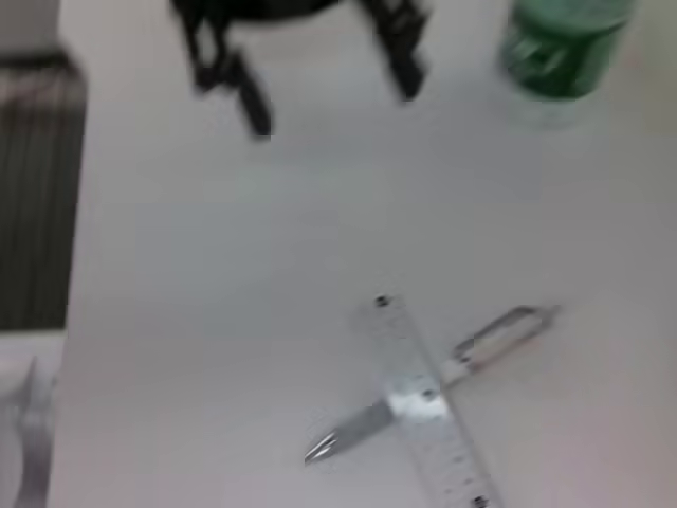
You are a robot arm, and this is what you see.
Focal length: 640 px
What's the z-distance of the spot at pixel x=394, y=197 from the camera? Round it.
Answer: 38 cm
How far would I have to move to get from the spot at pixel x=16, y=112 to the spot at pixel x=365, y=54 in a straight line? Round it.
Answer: 111 cm
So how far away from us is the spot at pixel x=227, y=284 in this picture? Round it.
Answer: 35 cm
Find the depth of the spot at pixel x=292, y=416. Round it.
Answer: 31 cm
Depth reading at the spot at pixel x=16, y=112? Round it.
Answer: 131 cm
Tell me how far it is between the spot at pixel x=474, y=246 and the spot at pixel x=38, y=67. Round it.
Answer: 120 cm
